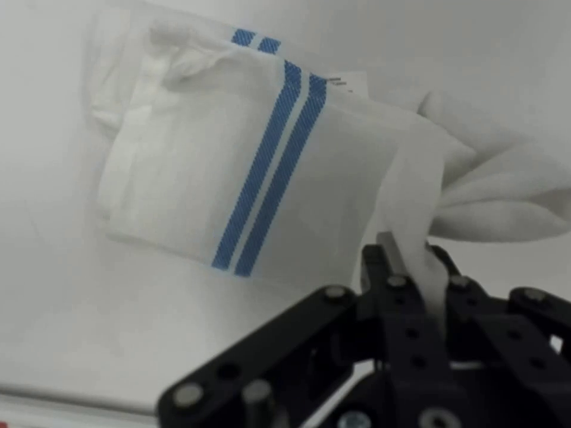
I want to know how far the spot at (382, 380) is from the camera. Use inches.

3.6 inches

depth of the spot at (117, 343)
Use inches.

13.6 inches

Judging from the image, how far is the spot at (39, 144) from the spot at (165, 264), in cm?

11.2 centimeters

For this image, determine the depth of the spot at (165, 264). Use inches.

12.4 inches

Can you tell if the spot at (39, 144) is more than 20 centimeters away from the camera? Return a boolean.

True

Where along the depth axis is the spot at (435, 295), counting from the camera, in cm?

12.9 centimeters

